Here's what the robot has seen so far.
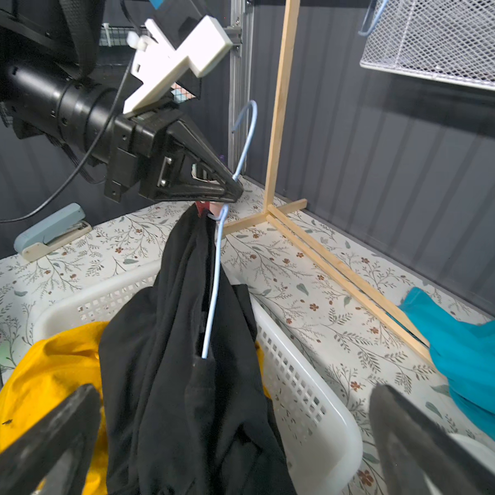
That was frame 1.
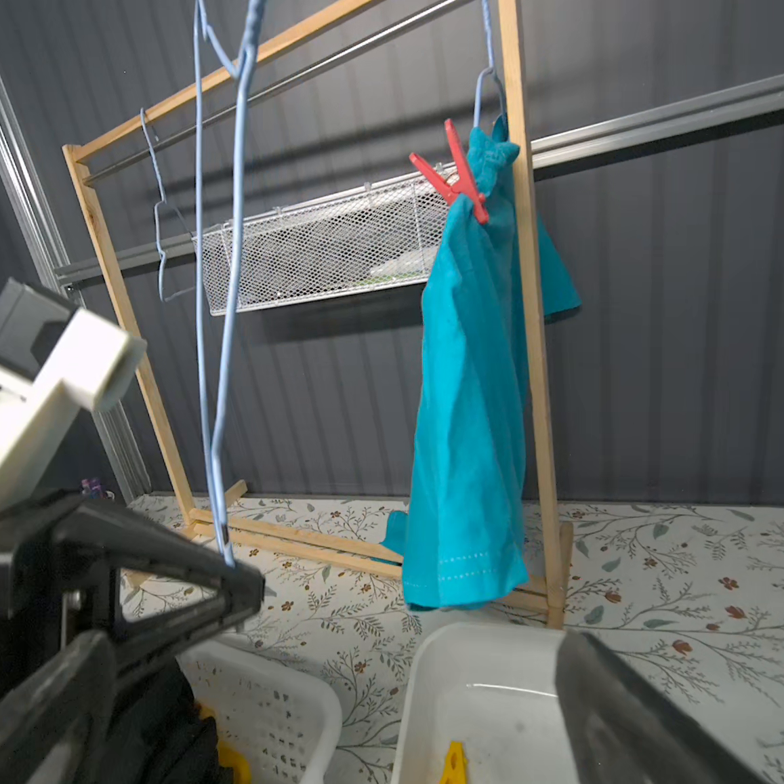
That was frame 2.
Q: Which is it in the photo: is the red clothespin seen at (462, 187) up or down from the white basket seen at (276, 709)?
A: up
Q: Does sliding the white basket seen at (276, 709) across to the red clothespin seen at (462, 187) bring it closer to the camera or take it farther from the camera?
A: closer
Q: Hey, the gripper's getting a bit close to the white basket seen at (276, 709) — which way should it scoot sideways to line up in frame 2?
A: left
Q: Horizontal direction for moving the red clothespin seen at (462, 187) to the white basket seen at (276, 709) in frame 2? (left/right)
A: left
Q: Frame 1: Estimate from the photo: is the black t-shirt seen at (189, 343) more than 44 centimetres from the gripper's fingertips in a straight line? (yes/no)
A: no
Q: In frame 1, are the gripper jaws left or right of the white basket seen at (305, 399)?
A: left
